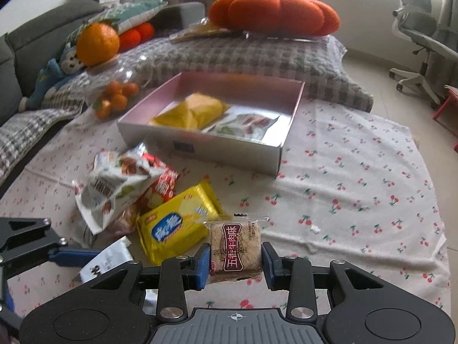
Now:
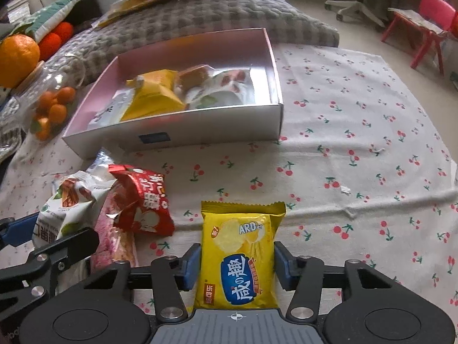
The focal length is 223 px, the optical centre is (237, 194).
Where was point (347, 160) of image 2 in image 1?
[328, 207]
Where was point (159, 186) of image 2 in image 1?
[172, 179]
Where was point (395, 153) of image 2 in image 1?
[380, 213]
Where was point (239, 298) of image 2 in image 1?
hidden
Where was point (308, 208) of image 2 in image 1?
[277, 233]
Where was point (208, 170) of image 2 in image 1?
[214, 183]
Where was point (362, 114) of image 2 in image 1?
[361, 174]
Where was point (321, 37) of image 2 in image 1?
[356, 101]
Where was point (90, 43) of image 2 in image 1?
[163, 53]
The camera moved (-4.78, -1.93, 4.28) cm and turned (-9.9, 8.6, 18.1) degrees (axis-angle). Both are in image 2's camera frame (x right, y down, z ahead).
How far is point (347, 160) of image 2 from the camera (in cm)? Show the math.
In image 1: (328, 207)
Lens distortion: too large to triangulate
Depth ≈ 19.3 cm
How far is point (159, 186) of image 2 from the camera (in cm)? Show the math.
In image 1: (172, 179)
Lens distortion: small
Corrected for the turn = (172, 179) rotated by (9.9, -8.6, -18.1) degrees = (125, 166)
Disparity in x = 125 - 159 = -34 px
Pixels from centre = 125 - 237 = -112 px
Depth = (focal length · move right - pixels from centre · move ahead) / disparity = (223 · (-4.78) - (-112) · 4.28) / (-34) = (-1065.94 - (-479.36)) / (-34) = -586.58 / (-34) = 17.3 cm
